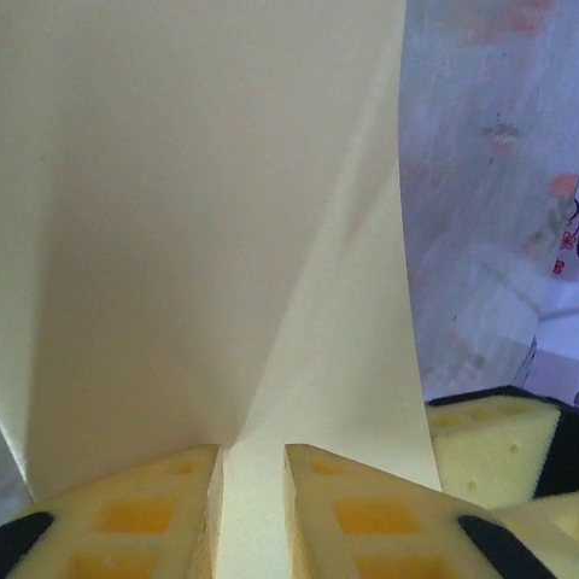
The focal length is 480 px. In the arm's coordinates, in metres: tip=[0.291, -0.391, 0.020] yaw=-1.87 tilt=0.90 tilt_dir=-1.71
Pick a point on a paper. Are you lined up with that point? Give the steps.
Paper: at (145, 192)
Where the gripper would land if it went straight down: (234, 428)
Offset right in the picture: about -0.018 m
Offset up in the picture: about 0.050 m
Picture right, in the arm's axes = (cos(yaw), sin(yaw)) = (cos(-1.87), sin(-1.87)) = (-0.295, -0.956)
Picture up, in the arm's axes = (-sin(yaw), cos(yaw)) = (0.956, -0.295)
Move = offset right * picture right + offset up * picture up = -0.018 * (-0.295, -0.956) + 0.050 * (0.956, -0.295) = (0.053, 0.002) m
Target = tip + move = (0.291, -0.391) + (0.053, 0.002) = (0.344, -0.389) m
Distance to move = sqrt(0.053^2 + 0.002^2) = 0.053 m
Lined up (within 0.02 m)? 0.053 >= 0.02, so no
